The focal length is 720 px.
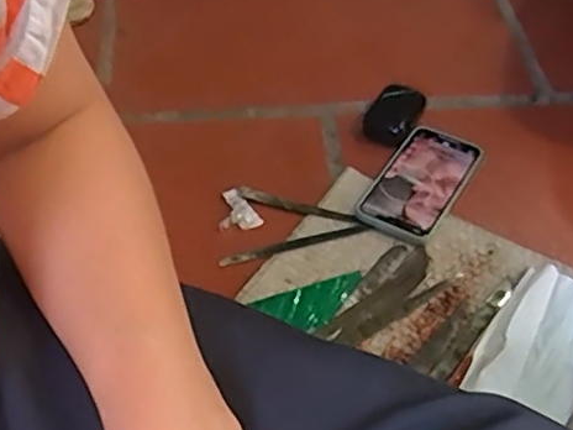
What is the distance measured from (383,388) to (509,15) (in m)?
0.77

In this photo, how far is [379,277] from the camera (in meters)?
0.67

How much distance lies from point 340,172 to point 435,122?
5.22 inches

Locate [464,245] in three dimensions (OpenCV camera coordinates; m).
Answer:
(0.170, 0.029, 0.688)

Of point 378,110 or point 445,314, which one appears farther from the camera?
point 378,110

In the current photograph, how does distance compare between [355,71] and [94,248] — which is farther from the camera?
[355,71]

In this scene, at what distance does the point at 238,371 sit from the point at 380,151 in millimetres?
491

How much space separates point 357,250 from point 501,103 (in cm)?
29.5

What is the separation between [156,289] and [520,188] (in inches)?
20.81

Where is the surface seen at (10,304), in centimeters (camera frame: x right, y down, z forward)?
(-13.1, 4.3, 33.6)

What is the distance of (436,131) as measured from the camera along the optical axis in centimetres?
78.5

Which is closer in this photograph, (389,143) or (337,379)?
(337,379)

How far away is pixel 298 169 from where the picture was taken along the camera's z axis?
0.76 m

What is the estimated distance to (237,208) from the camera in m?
0.72

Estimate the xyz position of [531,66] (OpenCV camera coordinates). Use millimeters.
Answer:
(295, -178, 888)

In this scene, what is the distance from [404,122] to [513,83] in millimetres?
171

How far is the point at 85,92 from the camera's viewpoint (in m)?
0.36

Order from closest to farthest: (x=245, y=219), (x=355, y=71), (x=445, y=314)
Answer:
1. (x=445, y=314)
2. (x=245, y=219)
3. (x=355, y=71)

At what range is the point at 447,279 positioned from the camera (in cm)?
66.2

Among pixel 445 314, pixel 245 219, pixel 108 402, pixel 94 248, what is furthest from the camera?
pixel 245 219

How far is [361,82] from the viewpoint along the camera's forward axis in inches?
35.51

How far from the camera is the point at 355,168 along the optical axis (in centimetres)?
75.6

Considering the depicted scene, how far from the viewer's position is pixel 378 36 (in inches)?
36.52
